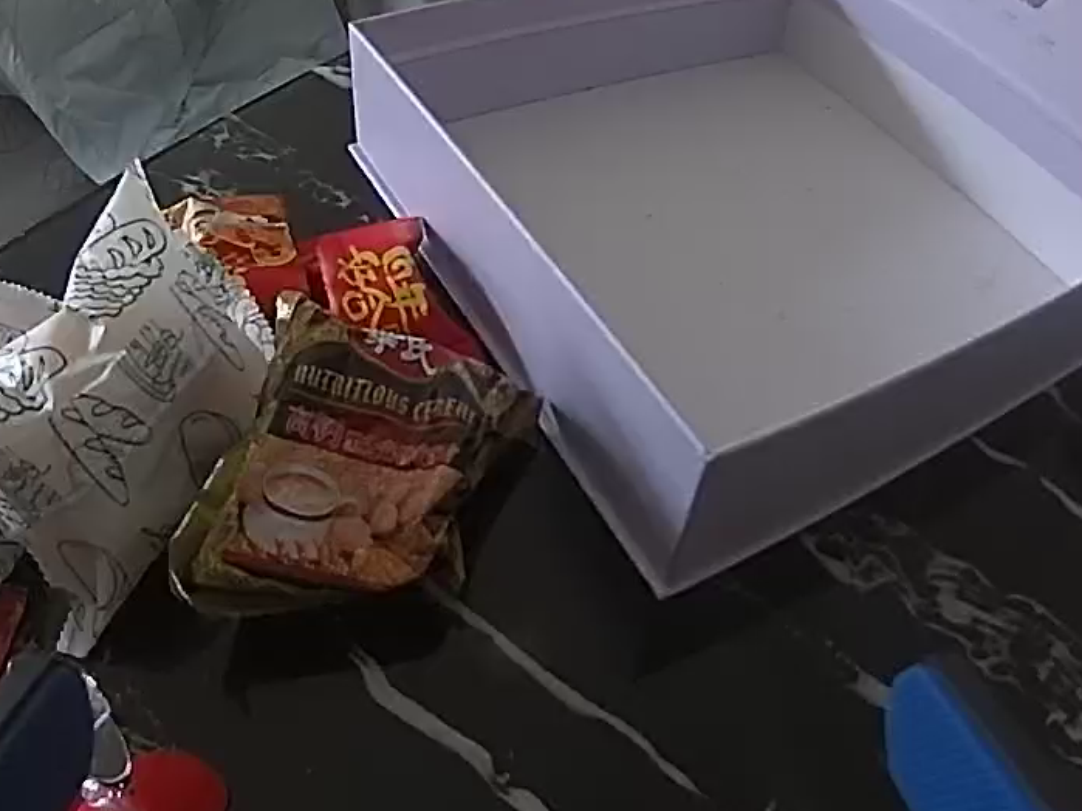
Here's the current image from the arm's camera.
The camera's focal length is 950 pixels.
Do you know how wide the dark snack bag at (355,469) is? Around 2 in, I'd say.
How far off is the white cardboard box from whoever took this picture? Maybe 14 in.
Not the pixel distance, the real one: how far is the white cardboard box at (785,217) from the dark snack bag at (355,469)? The distance is about 8 in.
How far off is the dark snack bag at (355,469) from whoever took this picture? Depth: 9 in.
